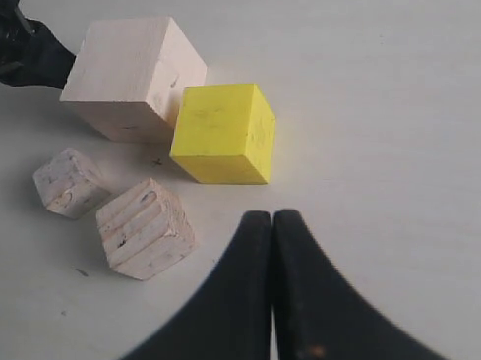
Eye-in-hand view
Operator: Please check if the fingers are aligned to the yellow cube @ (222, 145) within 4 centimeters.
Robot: no
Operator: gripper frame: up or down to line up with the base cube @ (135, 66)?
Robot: down
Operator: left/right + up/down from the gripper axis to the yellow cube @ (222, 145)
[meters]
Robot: 0.030 meters left, 0.068 meters down
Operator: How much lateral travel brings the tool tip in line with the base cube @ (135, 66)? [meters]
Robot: 0.100 meters left
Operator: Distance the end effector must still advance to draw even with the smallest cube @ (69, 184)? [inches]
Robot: 9.9 inches
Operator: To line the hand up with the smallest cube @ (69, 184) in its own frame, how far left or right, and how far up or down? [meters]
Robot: 0.157 meters left, 0.119 meters down
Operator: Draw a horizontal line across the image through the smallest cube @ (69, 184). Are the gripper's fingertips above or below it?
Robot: below
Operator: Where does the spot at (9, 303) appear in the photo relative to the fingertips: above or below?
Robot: below
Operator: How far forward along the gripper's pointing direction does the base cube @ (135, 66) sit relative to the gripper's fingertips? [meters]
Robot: 0.268 meters
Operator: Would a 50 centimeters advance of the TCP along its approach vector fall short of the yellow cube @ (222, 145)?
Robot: no
